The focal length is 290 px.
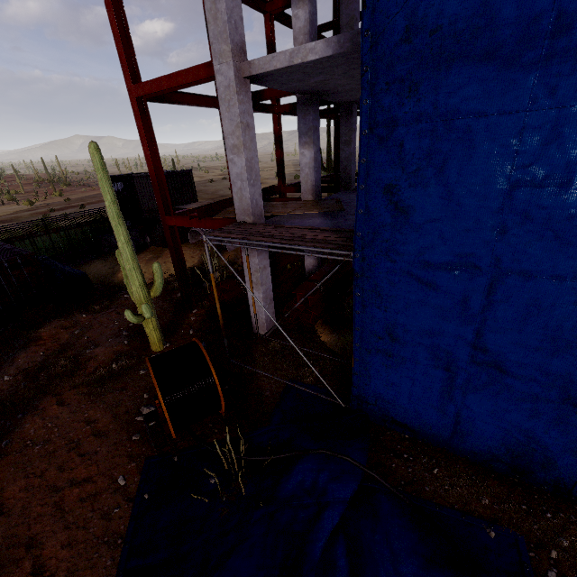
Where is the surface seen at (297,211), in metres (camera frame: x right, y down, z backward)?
(0.28, -2.52, -9.43)

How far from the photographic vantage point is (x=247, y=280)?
31.2 ft

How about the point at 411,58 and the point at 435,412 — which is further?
the point at 435,412

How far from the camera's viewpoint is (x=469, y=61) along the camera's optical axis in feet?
11.3

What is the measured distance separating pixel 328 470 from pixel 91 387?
7.05 m

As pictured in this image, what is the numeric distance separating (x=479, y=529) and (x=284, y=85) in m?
10.9

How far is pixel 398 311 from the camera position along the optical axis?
17.2ft

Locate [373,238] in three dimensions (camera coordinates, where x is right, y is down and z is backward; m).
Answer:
(1.45, -0.85, -4.92)

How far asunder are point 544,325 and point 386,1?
4.82m

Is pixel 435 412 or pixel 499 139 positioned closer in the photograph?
pixel 499 139

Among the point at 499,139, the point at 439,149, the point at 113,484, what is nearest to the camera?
the point at 499,139

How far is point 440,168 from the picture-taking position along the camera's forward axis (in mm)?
4023

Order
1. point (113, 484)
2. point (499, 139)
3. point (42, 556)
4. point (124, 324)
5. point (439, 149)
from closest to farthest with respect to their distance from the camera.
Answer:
point (499, 139), point (439, 149), point (42, 556), point (113, 484), point (124, 324)

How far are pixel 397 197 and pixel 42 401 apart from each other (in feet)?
33.5

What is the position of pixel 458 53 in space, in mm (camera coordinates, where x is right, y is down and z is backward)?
(2044, -2825, -3471)

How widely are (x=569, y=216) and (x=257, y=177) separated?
268 inches

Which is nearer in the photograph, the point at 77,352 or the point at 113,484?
the point at 113,484

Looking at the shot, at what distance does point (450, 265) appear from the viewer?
4453 millimetres

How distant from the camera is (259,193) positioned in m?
8.45

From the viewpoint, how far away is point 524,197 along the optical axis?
368 centimetres

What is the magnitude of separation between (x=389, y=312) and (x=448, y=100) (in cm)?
329

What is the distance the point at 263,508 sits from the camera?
5125mm

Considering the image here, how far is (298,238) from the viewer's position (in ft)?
20.5
